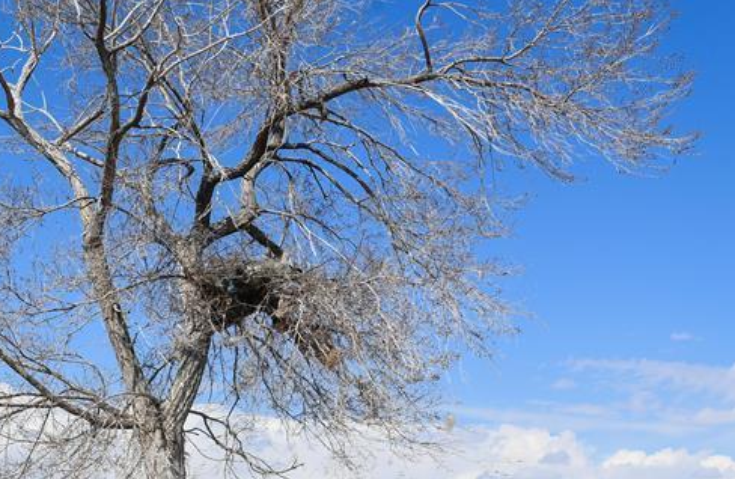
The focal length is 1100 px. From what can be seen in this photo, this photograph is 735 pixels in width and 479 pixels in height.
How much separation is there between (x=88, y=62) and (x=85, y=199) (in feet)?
7.79

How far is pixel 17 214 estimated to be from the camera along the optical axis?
10632mm

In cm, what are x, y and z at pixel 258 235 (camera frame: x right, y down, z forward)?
(-114, -4, 1142)

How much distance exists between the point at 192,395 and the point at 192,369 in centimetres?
26

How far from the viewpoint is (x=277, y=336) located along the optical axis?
1084 cm

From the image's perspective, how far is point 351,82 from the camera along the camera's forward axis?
36.8 ft

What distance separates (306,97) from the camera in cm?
1136

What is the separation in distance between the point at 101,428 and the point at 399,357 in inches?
114

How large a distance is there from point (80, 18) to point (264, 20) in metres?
1.85

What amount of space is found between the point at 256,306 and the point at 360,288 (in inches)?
57.4

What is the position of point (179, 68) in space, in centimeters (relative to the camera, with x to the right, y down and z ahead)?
(-193, -176, 1133)

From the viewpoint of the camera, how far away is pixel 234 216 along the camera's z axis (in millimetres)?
11264

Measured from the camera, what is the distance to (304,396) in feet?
35.1

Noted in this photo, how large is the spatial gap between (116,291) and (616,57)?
5399mm

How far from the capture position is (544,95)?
11.2m

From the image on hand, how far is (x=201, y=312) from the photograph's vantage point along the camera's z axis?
34.3 ft

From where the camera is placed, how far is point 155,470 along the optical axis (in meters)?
10.1

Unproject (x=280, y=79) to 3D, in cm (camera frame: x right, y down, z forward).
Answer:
(-85, -157, 1082)
